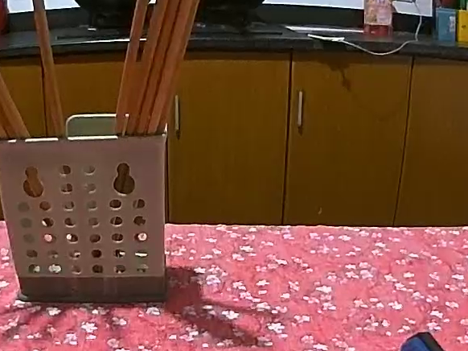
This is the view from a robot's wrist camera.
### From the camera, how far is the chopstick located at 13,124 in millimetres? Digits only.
337

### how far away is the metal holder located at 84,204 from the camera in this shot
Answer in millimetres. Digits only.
369

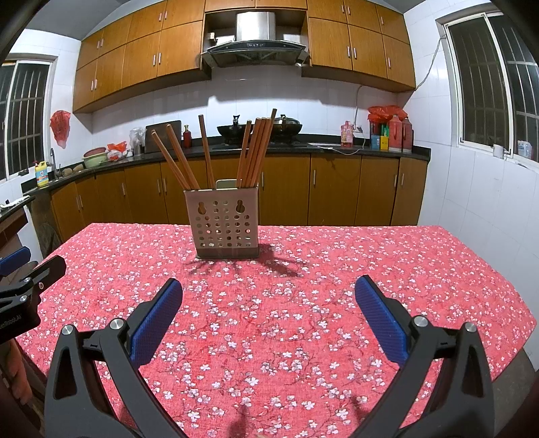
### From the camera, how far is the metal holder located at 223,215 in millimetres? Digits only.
365

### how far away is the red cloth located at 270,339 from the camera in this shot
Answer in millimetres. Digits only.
230

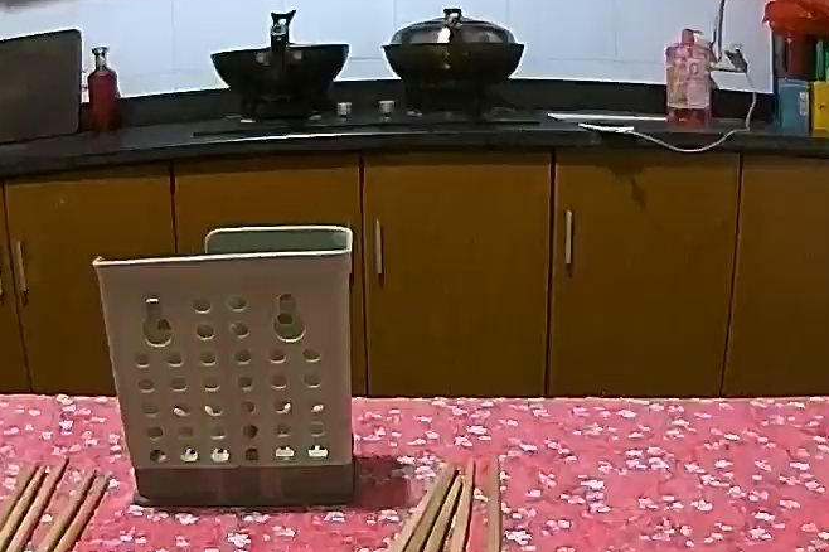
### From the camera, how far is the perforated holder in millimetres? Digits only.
390

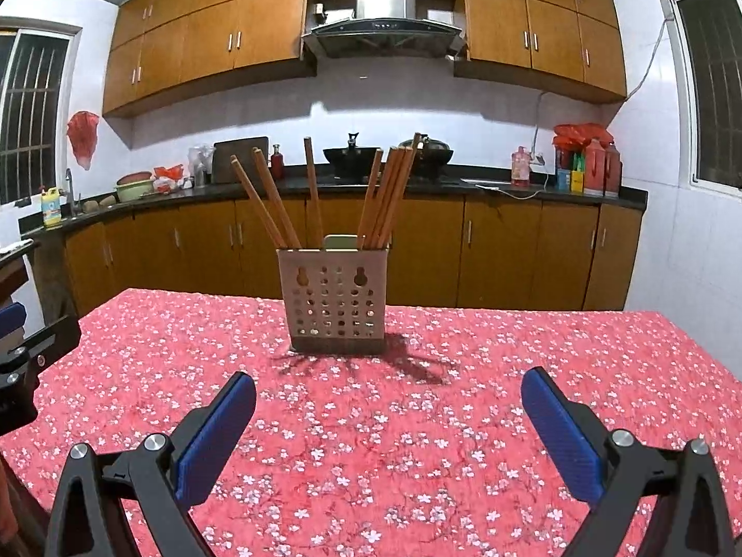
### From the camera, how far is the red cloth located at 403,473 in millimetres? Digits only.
237

